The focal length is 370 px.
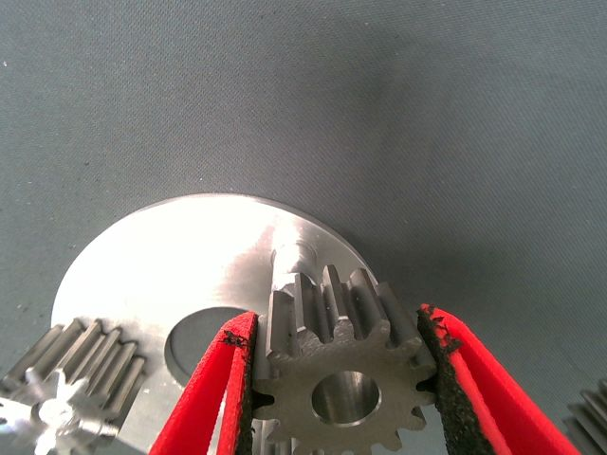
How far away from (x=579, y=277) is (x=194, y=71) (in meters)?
0.17

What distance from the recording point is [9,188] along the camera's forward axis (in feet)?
0.42

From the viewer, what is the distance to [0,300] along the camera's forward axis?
0.473 ft

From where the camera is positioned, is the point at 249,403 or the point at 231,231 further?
the point at 231,231

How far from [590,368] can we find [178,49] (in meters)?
0.22

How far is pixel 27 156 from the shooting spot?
4.88 inches

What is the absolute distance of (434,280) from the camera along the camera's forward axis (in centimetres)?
15.0

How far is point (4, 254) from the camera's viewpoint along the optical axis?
0.14 m

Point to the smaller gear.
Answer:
[334, 380]

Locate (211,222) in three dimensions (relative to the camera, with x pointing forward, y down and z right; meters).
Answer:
(0.131, 0.000, -0.035)

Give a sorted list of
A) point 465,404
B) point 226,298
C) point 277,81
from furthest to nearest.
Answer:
1. point 226,298
2. point 277,81
3. point 465,404

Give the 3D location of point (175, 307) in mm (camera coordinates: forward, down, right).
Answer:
(142, 33, -52)

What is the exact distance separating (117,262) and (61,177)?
0.04 m

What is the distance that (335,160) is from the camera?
131 millimetres

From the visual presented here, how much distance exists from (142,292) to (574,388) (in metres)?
0.20

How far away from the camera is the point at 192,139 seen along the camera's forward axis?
12.6cm

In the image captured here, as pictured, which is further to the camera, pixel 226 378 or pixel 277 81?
pixel 277 81

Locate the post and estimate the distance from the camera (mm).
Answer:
(292, 255), 129 mm

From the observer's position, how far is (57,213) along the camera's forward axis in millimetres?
132
